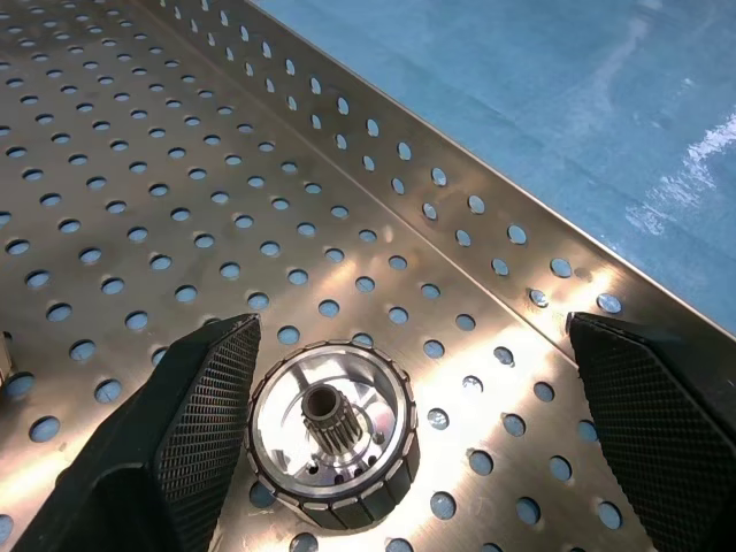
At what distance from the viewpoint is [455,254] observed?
0.547ft

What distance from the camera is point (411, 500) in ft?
0.39

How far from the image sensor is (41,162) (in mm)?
183

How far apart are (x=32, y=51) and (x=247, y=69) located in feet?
0.38

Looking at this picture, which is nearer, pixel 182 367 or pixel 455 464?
pixel 182 367

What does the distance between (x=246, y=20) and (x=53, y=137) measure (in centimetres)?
9.8

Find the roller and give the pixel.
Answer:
(330, 430)

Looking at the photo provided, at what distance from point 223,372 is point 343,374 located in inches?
1.62

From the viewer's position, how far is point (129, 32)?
0.25 metres

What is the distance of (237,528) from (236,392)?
0.05 m

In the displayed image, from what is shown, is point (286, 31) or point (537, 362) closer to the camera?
point (537, 362)

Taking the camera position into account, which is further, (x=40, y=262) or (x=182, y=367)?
(x=40, y=262)

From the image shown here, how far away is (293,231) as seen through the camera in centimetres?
17.2

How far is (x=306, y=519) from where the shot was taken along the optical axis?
113mm

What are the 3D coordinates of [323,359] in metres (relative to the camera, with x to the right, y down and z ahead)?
(-0.010, 0.021, 0.115)

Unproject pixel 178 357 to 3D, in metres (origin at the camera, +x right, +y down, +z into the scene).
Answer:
(-0.031, 0.014, 0.077)

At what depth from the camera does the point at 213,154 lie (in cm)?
19.4

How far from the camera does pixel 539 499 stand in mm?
120
